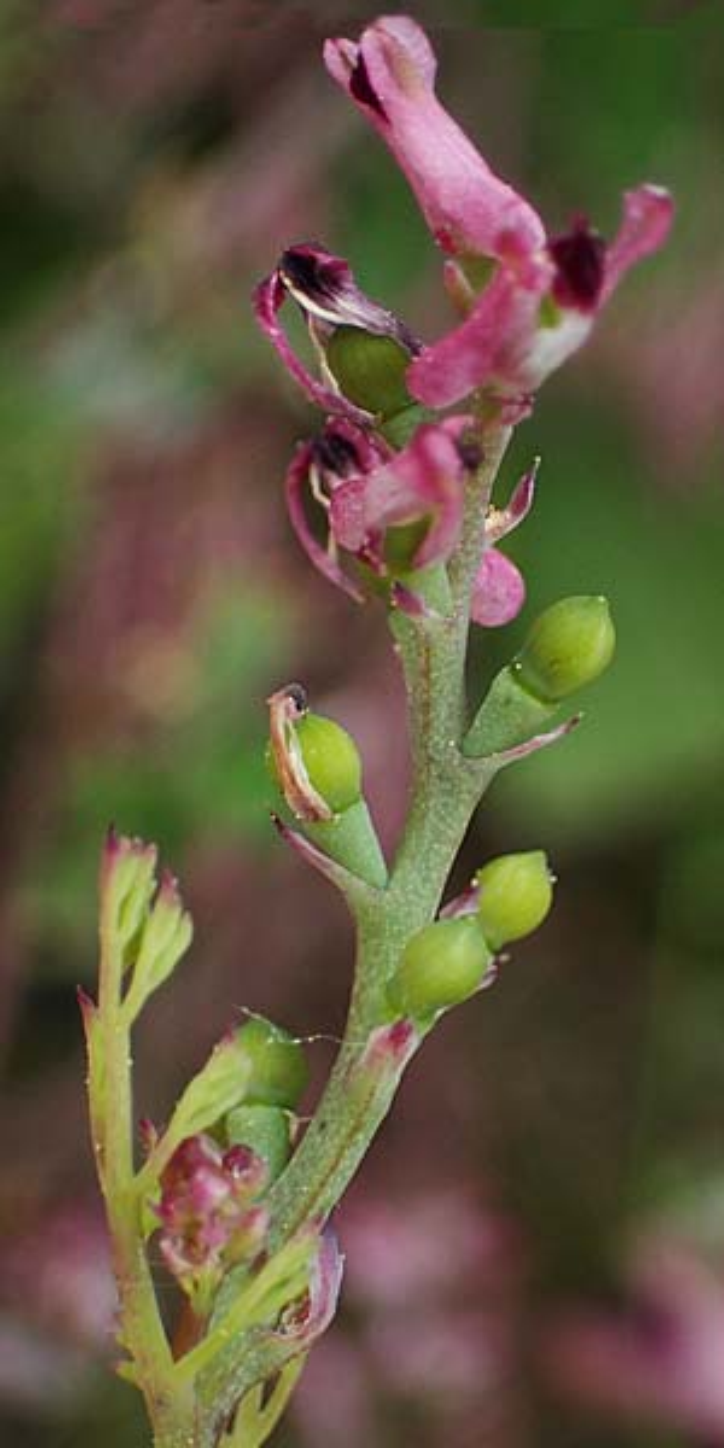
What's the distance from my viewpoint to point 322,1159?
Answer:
2.6 inches
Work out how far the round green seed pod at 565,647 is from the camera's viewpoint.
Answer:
2.6 inches
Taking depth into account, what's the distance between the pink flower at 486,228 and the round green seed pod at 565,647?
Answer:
0.3 inches
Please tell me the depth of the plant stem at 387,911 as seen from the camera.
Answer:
2.7 inches
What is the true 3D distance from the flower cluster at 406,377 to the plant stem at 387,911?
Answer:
0.4 inches
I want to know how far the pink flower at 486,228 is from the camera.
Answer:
2.6 inches
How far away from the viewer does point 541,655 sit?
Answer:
2.6 inches
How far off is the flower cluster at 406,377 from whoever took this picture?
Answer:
2.6 inches
